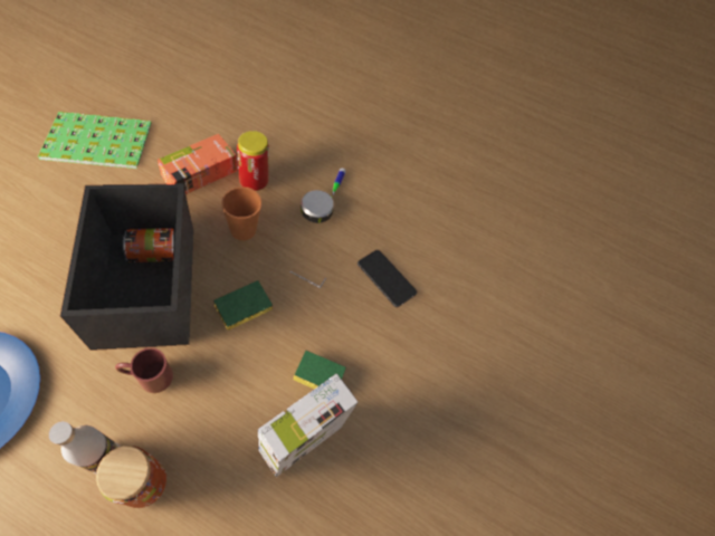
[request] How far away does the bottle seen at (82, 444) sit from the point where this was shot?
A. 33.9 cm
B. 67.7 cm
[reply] B.
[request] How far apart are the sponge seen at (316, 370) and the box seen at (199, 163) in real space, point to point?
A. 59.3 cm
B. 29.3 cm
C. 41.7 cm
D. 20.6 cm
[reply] A.
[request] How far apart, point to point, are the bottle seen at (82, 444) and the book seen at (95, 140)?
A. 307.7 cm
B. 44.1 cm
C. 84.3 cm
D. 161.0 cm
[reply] C.
